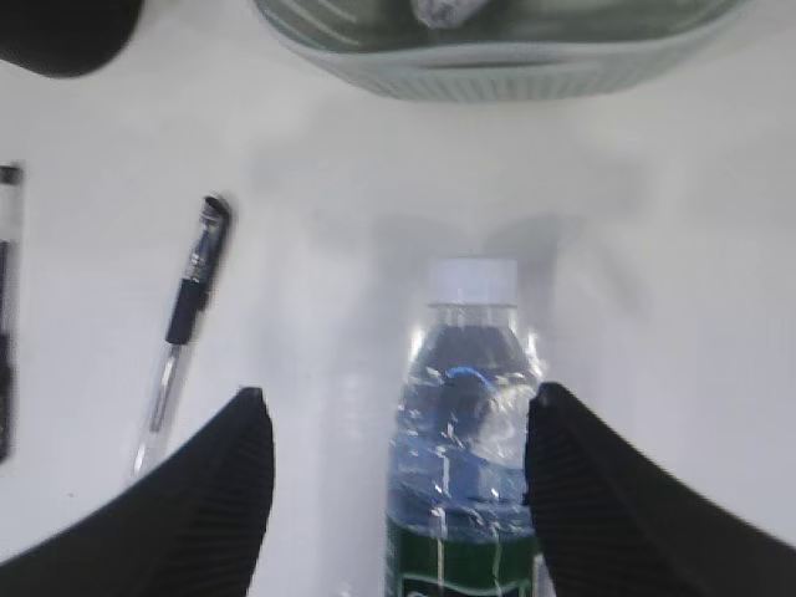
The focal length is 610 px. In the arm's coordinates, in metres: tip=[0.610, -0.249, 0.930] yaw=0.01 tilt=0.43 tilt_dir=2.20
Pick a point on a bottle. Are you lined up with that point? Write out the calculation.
Bottle: pixel (468, 411)
Going straight down, the gripper lands at: (460, 326)
Offset right in the image ≈ 0.004 m
Offset up in the image ≈ -0.028 m
Image right, in the arm's axes = (cos(yaw), sin(yaw)) = (cos(0.01), sin(0.01)) = (1.000, 0.010)
Image up, in the arm's axes = (-sin(yaw), cos(yaw)) = (-0.010, 1.000)
Move = offset right × image right + offset up × image up = 0.004 × (1.000, 0.010) + (-0.028) × (-0.010, 1.000) = (0.004, -0.028) m
Goal = tip + move = (0.610, -0.249) + (0.004, -0.028) = (0.614, -0.277) m
Length of the move = √(0.004² + (-0.028)²) = 0.028 m
Lined up (within 0.02 m)? 0.028 ≥ 0.02, so no
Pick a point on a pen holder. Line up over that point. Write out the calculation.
Pen holder: pixel (64, 31)
Going straight down, the gripper lands at: (460, 326)
Offset right in the image ≈ -0.175 m
Offset up in the image ≈ 0.119 m
Image right, in the arm's axes = (cos(yaw), sin(yaw)) = (cos(0.01), sin(0.01)) = (1.000, 0.010)
Image up, in the arm's axes = (-sin(yaw), cos(yaw)) = (-0.010, 1.000)
Move = offset right × image right + offset up × image up = -0.175 × (1.000, 0.010) + 0.119 × (-0.010, 1.000) = (-0.176, 0.117) m
Goal = tip + move = (0.610, -0.249) + (-0.176, 0.117) = (0.434, -0.132) m
Length of the move = √((-0.176)² + 0.117²) = 0.211 m
Lined up before the move (within 0.02 m)? 0.211 ≥ 0.02, so no
